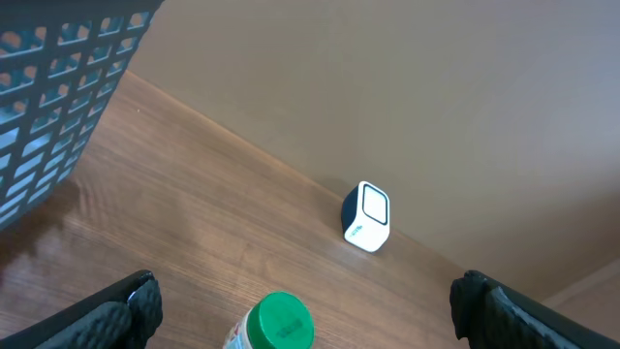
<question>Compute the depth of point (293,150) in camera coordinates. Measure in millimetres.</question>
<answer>That's 709 millimetres.</answer>
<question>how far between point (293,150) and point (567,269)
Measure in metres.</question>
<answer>About 0.854 metres apart.</answer>
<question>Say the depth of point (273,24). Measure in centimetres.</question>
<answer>It's 57.0 centimetres away.</answer>
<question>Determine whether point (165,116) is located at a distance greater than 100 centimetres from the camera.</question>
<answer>Nope.</answer>
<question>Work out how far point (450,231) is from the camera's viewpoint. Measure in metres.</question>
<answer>Somewhere near 0.824 metres.</answer>
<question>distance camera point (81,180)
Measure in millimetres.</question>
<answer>Looks like 386 millimetres.</answer>
